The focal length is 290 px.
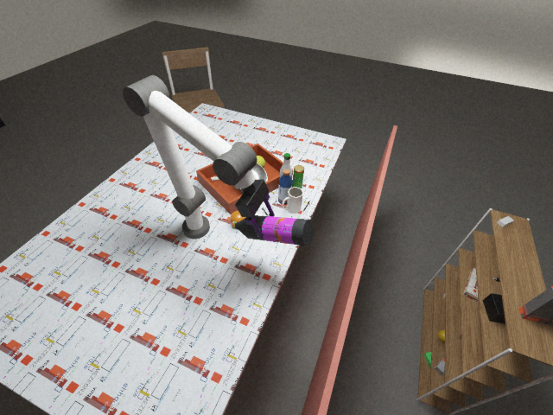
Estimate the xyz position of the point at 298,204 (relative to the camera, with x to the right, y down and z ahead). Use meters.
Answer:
(0.104, -0.014, 1.378)

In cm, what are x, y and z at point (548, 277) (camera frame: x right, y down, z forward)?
(198.5, 50.8, 213.8)

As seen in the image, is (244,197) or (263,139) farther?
(263,139)

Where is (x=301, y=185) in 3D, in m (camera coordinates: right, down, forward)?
(0.127, -0.113, 1.508)

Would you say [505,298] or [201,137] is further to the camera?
[505,298]

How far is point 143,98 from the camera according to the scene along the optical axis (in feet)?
2.802

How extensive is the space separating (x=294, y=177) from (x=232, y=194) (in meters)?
0.327

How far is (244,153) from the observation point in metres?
0.838

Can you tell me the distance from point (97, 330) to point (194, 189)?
60.0cm

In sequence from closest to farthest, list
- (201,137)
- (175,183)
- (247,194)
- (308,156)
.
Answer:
(201,137) → (247,194) → (175,183) → (308,156)

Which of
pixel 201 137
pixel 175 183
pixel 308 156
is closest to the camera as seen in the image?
pixel 201 137

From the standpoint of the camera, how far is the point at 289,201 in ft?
4.531

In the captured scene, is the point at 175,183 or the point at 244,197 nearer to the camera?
the point at 244,197

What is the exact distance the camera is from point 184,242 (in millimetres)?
1279

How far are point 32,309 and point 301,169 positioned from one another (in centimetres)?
121.3

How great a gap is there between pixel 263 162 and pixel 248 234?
0.635 m

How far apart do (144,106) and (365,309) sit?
1.733 m

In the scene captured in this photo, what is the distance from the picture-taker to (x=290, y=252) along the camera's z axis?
1264 mm

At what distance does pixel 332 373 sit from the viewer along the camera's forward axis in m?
0.804

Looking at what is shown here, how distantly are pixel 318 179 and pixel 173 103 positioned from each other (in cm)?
91.0

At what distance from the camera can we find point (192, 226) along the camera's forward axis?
1.264m

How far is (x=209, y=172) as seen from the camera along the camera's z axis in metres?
1.547

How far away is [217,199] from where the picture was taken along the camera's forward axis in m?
1.444
